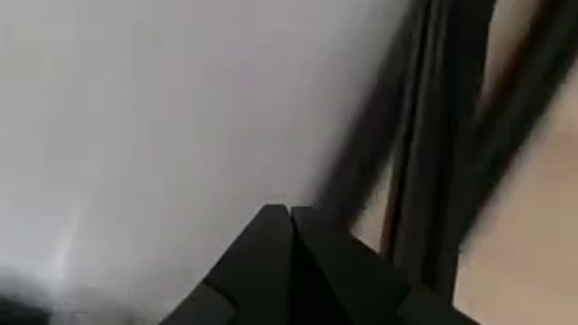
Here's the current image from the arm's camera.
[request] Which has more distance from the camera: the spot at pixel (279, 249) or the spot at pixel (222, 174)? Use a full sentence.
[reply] From the camera's viewpoint, the farther of the spot at pixel (222, 174) and the spot at pixel (279, 249) is the spot at pixel (222, 174).
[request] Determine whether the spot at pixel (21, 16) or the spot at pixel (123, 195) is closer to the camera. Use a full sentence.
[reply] Comparing the spot at pixel (21, 16) with the spot at pixel (123, 195), the nearer to the camera is the spot at pixel (21, 16).
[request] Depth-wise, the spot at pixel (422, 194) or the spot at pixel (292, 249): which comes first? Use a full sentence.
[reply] Between the spot at pixel (422, 194) and the spot at pixel (292, 249), the one that comes first in depth is the spot at pixel (292, 249).
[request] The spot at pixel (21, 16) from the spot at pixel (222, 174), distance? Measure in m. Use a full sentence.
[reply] The spot at pixel (21, 16) and the spot at pixel (222, 174) sit about 0.118 m from each other.
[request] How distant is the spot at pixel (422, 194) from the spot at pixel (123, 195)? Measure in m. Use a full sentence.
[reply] The vector from the spot at pixel (123, 195) to the spot at pixel (422, 194) has a length of 0.158 m.
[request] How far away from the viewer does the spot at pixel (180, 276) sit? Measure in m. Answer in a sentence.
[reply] The distance between the camera and the spot at pixel (180, 276) comes out to 0.325 m.
